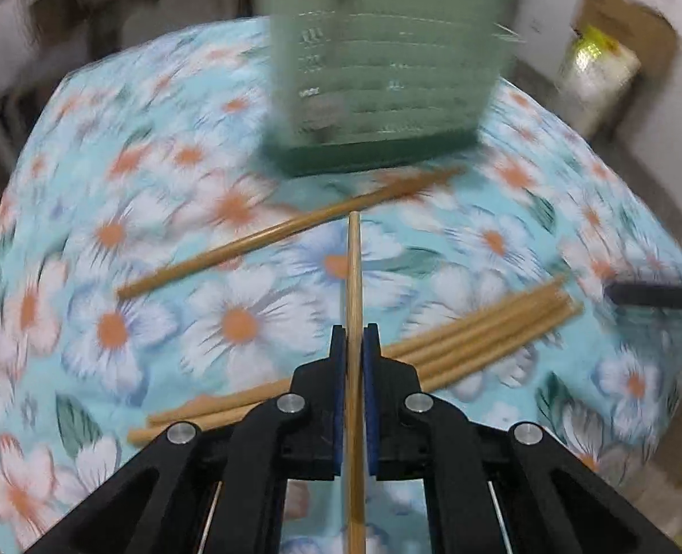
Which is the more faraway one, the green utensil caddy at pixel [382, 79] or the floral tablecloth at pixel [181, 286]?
The green utensil caddy.
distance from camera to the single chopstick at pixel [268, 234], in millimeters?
193 mm.
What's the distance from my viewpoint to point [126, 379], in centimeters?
14.2 cm.
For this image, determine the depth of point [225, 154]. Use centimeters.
22.5 cm.
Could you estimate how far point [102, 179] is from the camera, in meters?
0.207 m.
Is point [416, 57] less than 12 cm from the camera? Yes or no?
No.
